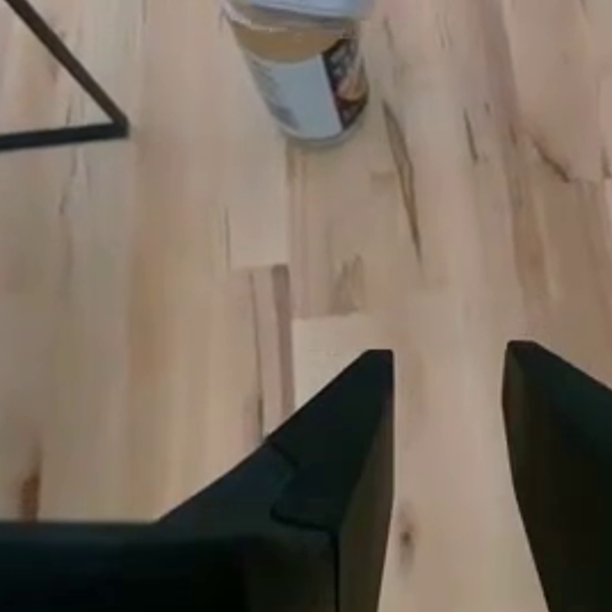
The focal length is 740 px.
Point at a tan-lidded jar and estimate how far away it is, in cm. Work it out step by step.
Location: (300, 51)
Edges: (251, 74), (357, 27)
Apparent size = √((357 - 251)² + (74 - 27)²) = 116 px
Actual size ≈ 5.6 cm
Distance from the camera = focal length · actual size / apparent size = 740 · 5.6 / 116 = 35.7 cm
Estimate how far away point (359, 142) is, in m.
0.422
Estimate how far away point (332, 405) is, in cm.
8.5
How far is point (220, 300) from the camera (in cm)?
39.6
